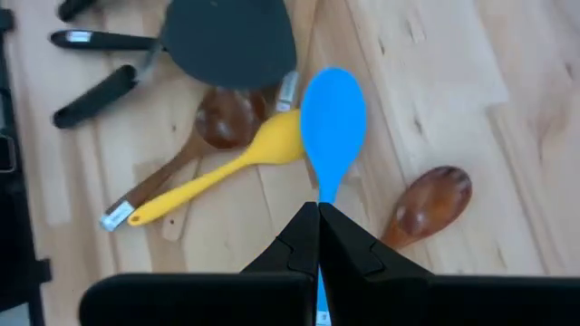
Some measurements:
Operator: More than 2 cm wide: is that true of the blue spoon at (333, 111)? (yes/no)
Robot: yes
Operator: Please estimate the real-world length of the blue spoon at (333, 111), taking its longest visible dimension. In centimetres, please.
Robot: The real-world length of the blue spoon at (333, 111) comes to approximately 10.6 cm.
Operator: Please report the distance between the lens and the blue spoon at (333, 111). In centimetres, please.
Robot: The depth of the blue spoon at (333, 111) is 24.6 cm.
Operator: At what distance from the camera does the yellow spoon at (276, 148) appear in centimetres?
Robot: The estimated depth of the yellow spoon at (276, 148) from the camera is 26.6 cm.
